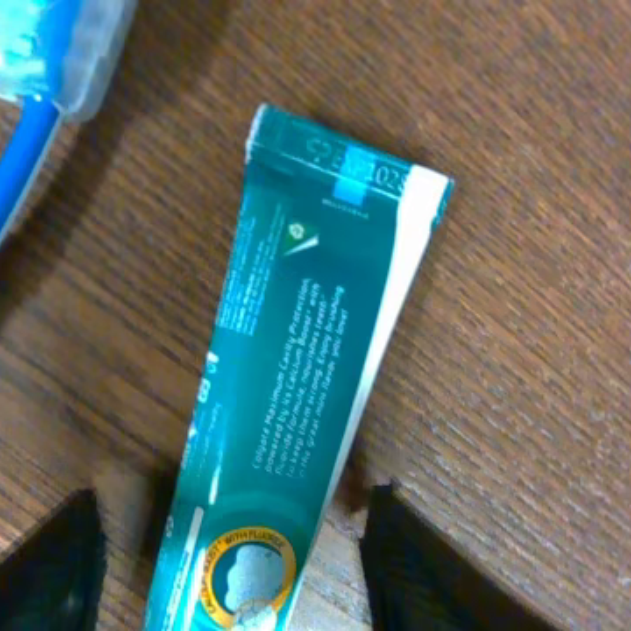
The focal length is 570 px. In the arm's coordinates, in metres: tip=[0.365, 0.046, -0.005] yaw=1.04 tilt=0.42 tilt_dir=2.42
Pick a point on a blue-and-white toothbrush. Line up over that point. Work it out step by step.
Blue-and-white toothbrush: at (32, 49)
Where the gripper would land: (232, 518)
Error right in the image ≈ -0.028 m
Error up in the image ≈ 0.070 m
Image right, in the arm's axes = (cos(yaw), sin(yaw)) = (cos(1.04), sin(1.04)) = (0.506, 0.862)
Image up, in the arm's axes = (-sin(yaw), cos(yaw)) = (-0.862, 0.506)
Move = error right × image right + error up × image up = -0.028 × (0.506, 0.862) + 0.070 × (-0.862, 0.506) = (-0.075, 0.011) m
Goal = tip + move = (0.365, 0.046) + (-0.075, 0.011) = (0.290, 0.057) m
Distance to move = √((-0.075)² + 0.011²) = 0.076 m
Lined up to begin with (within 0.02 m)? 0.076 ≥ 0.02, so no
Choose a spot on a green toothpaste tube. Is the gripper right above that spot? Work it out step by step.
Green toothpaste tube: at (344, 207)
Where the gripper would land: (232, 518)
Error right in the image ≈ 0.016 m
Error up in the image ≈ 0.051 m
Image right, in the arm's axes = (cos(yaw), sin(yaw)) = (cos(1.04), sin(1.04)) = (0.506, 0.862)
Image up, in the arm's axes = (-sin(yaw), cos(yaw)) = (-0.862, 0.506)
Move = error right × image right + error up × image up = 0.016 × (0.506, 0.862) + 0.051 × (-0.862, 0.506) = (-0.036, 0.040) m
Goal = tip + move = (0.365, 0.046) + (-0.036, 0.040) = (0.329, 0.086) m
Distance to move = √((-0.036)² + 0.040²) = 0.054 m
Lined up (within 0.02 m)? 0.054 ≥ 0.02, so no
